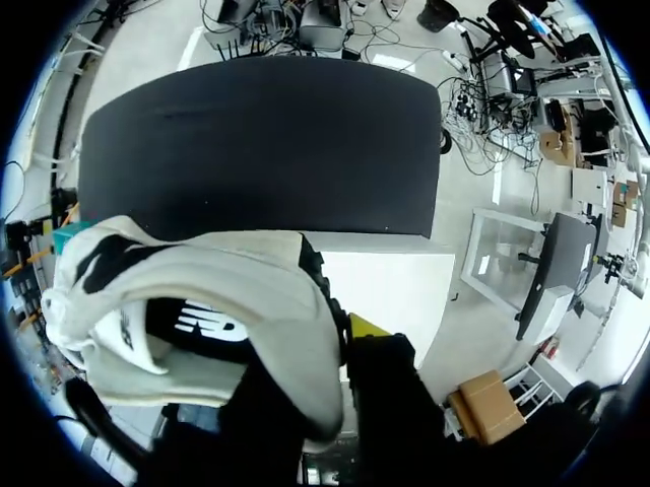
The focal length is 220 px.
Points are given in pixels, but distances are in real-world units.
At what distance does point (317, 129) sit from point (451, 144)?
47.24 inches

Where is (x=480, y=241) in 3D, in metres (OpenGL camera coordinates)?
(1.139, -0.026, -1.325)

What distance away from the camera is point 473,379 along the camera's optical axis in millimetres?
1952

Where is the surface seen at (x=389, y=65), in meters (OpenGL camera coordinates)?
(0.380, 1.108, -0.993)

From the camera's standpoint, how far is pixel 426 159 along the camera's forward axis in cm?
42.8

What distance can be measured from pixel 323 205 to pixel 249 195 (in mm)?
157

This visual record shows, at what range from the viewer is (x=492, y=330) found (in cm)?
170.6

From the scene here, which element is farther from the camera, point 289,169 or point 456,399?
point 456,399

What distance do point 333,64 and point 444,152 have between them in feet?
3.67

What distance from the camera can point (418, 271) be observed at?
336 mm

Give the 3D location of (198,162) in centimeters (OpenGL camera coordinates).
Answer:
(-28.9, 16.7, -38.4)

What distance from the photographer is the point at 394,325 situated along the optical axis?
363 millimetres

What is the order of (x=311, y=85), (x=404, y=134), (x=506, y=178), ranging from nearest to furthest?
(x=311, y=85), (x=404, y=134), (x=506, y=178)

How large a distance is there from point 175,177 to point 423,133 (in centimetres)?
57.9

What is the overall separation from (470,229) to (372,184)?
52.11 inches

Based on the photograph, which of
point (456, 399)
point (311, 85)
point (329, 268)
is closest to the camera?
point (329, 268)

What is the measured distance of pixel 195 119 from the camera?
1.167 ft

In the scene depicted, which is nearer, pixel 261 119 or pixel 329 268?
pixel 329 268

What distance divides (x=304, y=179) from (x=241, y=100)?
231 millimetres

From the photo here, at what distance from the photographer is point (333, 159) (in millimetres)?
414

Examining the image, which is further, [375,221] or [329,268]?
[375,221]

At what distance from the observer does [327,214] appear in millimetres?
441

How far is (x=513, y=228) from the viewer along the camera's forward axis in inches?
52.20
